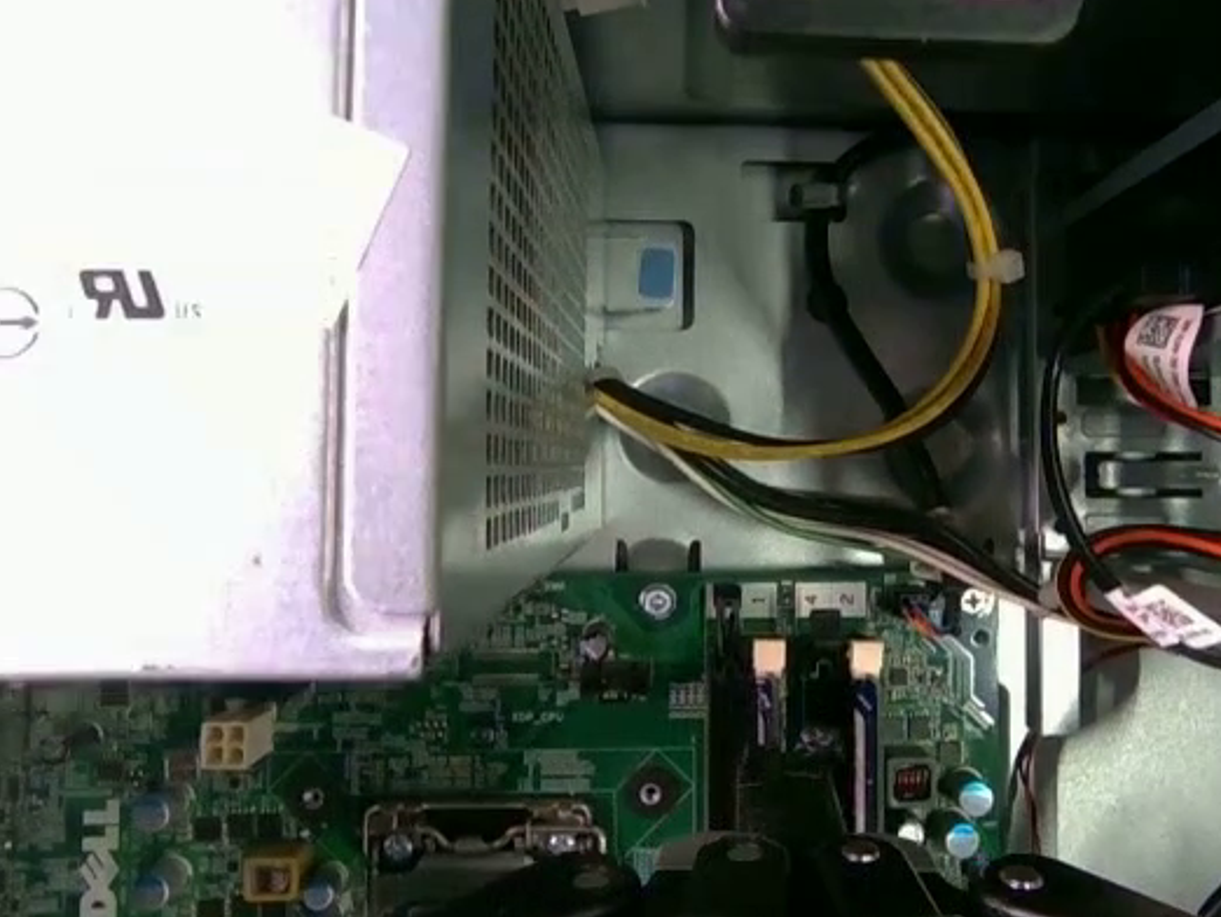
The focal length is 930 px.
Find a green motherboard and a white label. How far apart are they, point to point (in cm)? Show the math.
Green motherboard: pixel (176, 826), depth ~ 20.4 cm
White label: pixel (1163, 335), depth ~ 16.1 cm
Difference in the image plane ~ 22.5 cm
Depth difference = 20.4 - 16.1 = 4.3 cm
Straight-line distance = sqrt(difference in the image plane**2 + depth difference**2) = sqrt(22.5**2 + 4.3**2) = 22.9 cm
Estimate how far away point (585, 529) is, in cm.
18.7
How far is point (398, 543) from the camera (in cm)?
7.0
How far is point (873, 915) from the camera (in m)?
0.088
